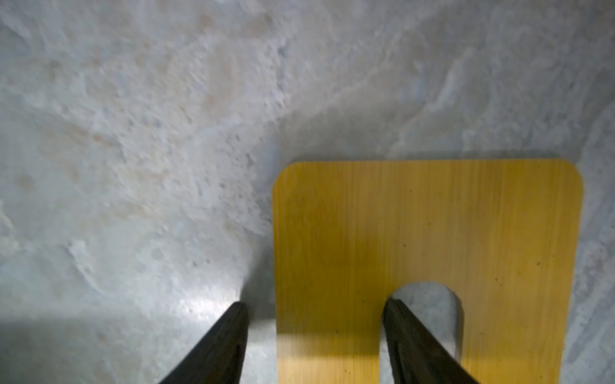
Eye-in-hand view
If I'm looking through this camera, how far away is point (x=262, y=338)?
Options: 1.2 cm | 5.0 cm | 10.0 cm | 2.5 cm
10.0 cm
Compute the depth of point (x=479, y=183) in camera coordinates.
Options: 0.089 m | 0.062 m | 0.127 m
0.089 m
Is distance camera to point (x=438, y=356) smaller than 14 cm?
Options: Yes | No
Yes
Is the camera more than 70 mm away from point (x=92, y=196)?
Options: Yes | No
Yes
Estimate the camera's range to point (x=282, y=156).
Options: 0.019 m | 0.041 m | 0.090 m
0.090 m
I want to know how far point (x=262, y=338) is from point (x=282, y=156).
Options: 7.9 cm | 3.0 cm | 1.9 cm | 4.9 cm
7.9 cm
